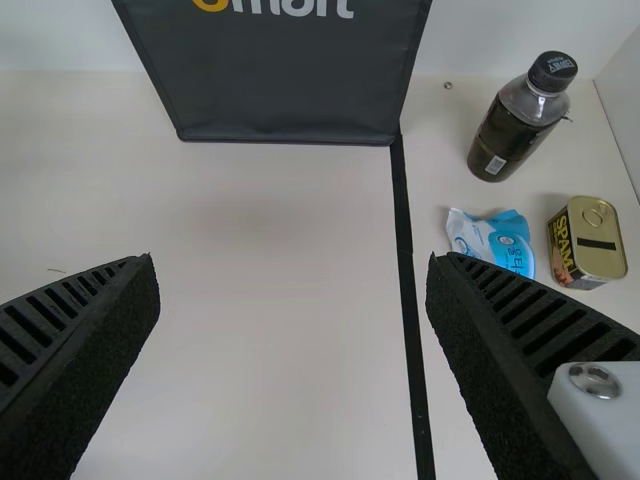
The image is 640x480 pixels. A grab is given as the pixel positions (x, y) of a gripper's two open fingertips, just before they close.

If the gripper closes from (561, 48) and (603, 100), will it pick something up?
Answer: No

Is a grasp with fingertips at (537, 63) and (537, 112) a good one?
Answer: Yes

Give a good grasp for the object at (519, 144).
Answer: [[507, 75], [575, 102]]

